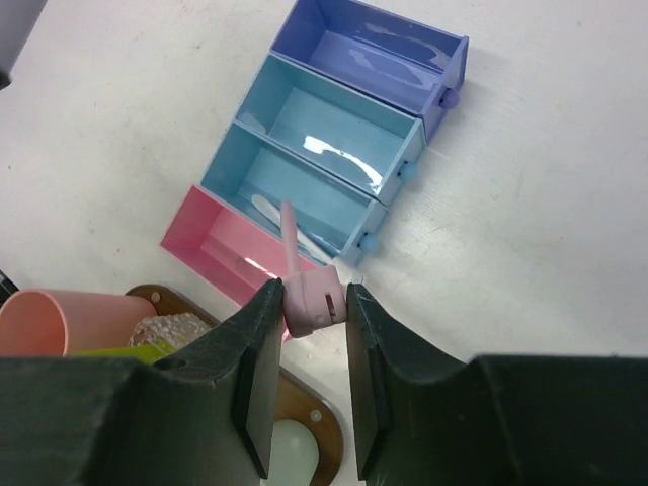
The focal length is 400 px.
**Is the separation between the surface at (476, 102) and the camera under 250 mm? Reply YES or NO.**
NO

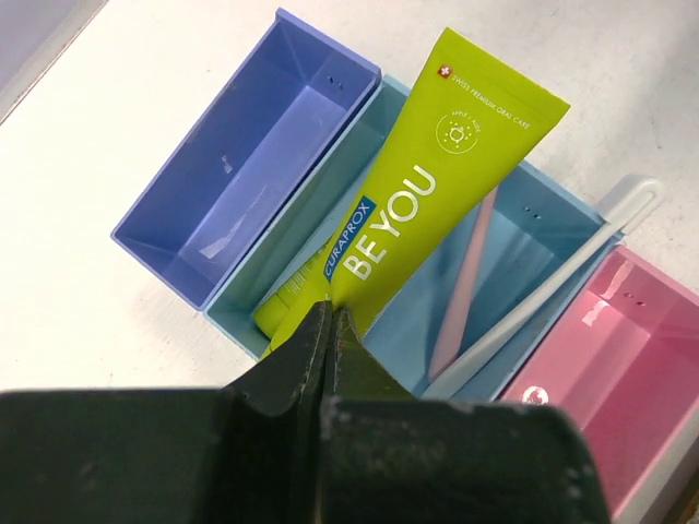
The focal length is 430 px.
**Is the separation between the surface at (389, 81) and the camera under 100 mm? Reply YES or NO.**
NO

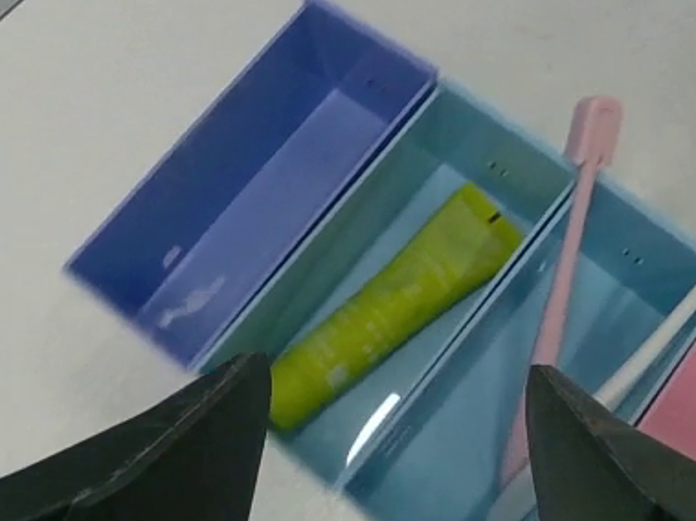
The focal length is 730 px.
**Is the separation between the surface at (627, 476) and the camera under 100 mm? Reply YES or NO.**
YES

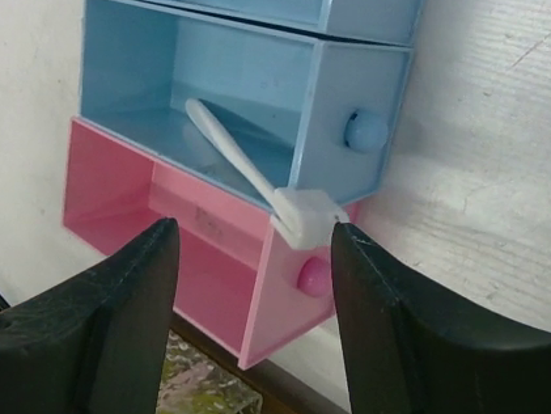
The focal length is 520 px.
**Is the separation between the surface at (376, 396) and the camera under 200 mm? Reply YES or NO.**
YES

